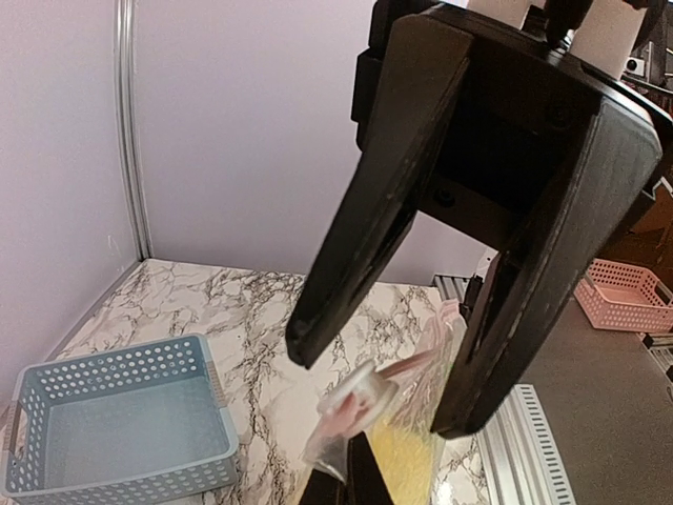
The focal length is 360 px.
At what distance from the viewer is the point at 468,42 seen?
0.07 metres

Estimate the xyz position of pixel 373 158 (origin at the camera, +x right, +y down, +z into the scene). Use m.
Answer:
(0.006, -0.018, 0.062)

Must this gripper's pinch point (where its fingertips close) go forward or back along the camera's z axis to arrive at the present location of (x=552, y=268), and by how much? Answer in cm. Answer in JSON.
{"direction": "back", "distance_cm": 3.8}

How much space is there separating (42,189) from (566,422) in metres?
0.96

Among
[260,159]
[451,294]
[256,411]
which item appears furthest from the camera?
[451,294]

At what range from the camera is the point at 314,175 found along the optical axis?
0.72 meters

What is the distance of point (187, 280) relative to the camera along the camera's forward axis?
0.73 metres

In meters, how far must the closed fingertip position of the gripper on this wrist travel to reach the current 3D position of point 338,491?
0.03

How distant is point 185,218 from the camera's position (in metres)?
0.79

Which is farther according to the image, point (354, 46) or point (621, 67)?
point (354, 46)

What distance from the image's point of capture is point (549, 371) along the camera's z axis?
1.792 feet

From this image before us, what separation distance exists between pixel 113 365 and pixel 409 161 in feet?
1.71

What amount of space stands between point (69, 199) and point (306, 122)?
496mm

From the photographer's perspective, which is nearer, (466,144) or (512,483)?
(466,144)

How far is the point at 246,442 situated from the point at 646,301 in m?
1.04

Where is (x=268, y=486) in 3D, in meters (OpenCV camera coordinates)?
(-0.089, 0.270, 0.360)

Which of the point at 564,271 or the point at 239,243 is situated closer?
the point at 564,271

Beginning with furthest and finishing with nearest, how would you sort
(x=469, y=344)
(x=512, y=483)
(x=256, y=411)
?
(x=256, y=411)
(x=512, y=483)
(x=469, y=344)

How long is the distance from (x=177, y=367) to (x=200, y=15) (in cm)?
66.1

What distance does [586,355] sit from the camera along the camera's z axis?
0.58m

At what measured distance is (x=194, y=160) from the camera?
718 mm

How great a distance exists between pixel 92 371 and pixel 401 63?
0.54 m

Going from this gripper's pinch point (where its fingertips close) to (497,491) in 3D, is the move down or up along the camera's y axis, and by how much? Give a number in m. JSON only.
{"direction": "down", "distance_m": 0.241}

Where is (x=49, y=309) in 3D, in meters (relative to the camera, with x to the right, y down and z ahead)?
(-0.542, 0.092, 0.500)

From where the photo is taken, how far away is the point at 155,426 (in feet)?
1.33

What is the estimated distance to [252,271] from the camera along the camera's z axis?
0.78 metres

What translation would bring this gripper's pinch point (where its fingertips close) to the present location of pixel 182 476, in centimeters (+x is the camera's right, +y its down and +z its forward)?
(-17.0, 17.4, 20.7)
